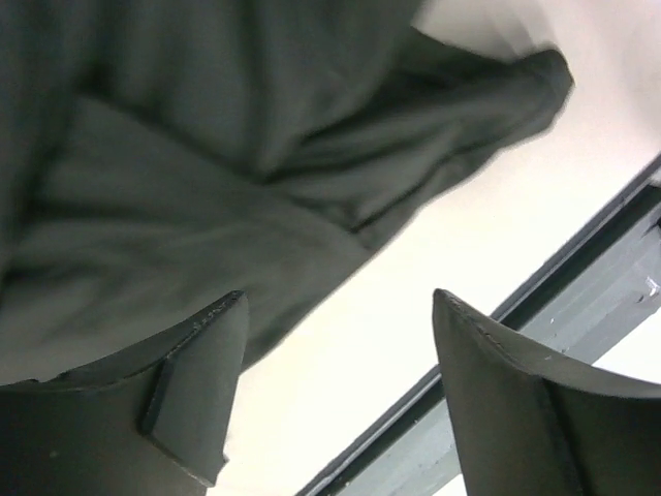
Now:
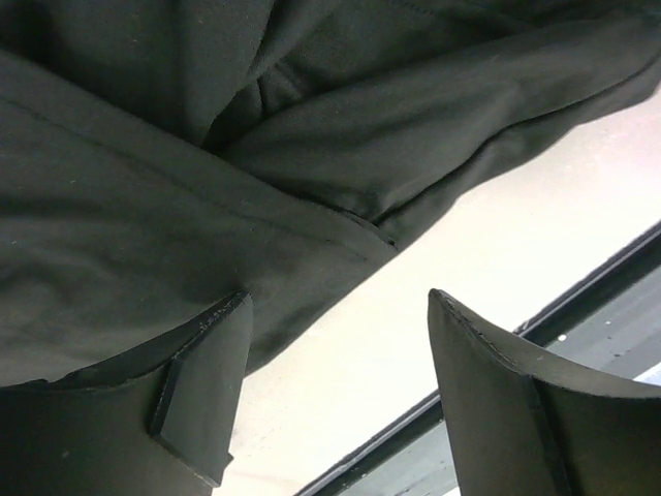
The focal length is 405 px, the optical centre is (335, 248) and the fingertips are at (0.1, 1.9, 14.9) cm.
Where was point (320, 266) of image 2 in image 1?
[311, 266]
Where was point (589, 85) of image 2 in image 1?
[506, 121]
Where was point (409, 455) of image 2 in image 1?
[388, 459]
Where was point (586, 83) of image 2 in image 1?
[504, 120]
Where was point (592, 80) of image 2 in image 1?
[507, 118]
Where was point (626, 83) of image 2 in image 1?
[529, 120]
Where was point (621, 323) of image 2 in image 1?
[563, 321]
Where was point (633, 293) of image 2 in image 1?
[570, 293]
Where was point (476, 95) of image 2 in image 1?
[432, 130]
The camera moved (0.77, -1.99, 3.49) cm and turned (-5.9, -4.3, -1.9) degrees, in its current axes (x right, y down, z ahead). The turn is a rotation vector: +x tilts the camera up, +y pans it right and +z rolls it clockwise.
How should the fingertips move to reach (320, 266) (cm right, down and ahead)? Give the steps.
Match in image 1: (311, 266)
Lens distortion: small
Without the rotation = (311, 266) rotated by (5.9, 4.3, 1.9) degrees = (342, 224)
Disparity in y = 224 − 266 = -42 px
Pixels from centre = 224 − 248 = -24 px
Depth = (focal length × move down − pixels from centre × move ahead) ÷ disparity = (405 × (-1.99) − (-24) × 3.49) ÷ (-42) = (-805.95 − (-83.76)) ÷ (-42) = -722.19 ÷ (-42) = 17.2 cm
Right of the camera = (x − centre x) × depth ÷ focal length = (320 − 335) × 17.2 ÷ 405 = -0.6 cm
Down from the camera = (y − centre y) × depth ÷ focal length = (266 − 248) × 17.2 ÷ 405 = 0.8 cm
Offset = (right, down, depth) − fingertips = (-0.6, 0.8, 17.2) − (0.1, 1.9, 14.9) = (-0.7, -1.1, 2.3) cm
Is that point where the fingertips would close? no
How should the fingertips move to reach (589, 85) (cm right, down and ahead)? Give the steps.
Match in image 1: (506, 121)
Lens distortion: small
Without the rotation = (506, 121) rotated by (5.9, 4.3, 1.9) degrees = (556, 75)
Disparity in x = 556 − 589 = -33 px
Pixels from centre = 556 − 335 = 221 px
Depth = (focal length × move right − pixels from centre × move ahead) ÷ disparity = (405 × 0.77 − 221 × 3.49) ÷ (-33) = (311.85 − 771.29) ÷ (-33) = -459.44 ÷ (-33) = 13.9 cm
Right of the camera = (x − centre x) × depth ÷ focal length = (589 − 335) × 13.9 ÷ 405 = 8.7 cm
Down from the camera = (y − centre y) × depth ÷ focal length = (85 − 248) × 13.9 ÷ 405 = -5.6 cm
Offset = (right, down, depth) − fingertips = (8.7, -5.6, 13.9) − (0.1, 1.9, 14.9) = (8.6, -7.5, -1.0) cm
Is that point where the fingertips would close? no
